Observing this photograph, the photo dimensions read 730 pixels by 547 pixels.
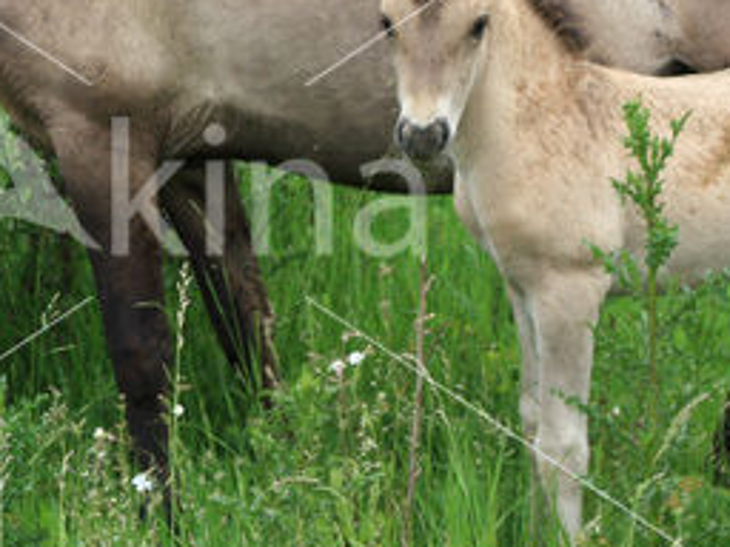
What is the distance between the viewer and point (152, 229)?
11.1 m

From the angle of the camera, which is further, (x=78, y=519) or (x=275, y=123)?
(x=275, y=123)

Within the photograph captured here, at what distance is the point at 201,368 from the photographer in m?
12.1

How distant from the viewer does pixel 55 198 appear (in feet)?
41.5

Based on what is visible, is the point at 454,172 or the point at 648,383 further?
the point at 454,172

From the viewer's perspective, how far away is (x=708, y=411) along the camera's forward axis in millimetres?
11236

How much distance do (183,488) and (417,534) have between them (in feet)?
2.02

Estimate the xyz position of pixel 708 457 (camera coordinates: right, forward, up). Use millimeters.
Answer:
(920, 10382, -493)

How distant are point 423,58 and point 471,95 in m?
0.51

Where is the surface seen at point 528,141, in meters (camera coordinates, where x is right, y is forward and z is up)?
(0.42, 9.87, 0.34)

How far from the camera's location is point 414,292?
1269 cm

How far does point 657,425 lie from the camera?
799 cm

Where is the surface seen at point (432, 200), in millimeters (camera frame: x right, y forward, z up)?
(263, 15116, 285)

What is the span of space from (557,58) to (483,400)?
4.01 feet

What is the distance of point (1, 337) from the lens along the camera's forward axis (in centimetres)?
1273

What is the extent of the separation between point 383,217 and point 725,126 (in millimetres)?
4510

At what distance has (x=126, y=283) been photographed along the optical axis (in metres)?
11.0

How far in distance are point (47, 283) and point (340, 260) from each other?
104 centimetres

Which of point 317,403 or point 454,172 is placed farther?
point 454,172

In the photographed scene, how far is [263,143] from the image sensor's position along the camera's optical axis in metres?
11.6

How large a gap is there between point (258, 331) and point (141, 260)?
117cm
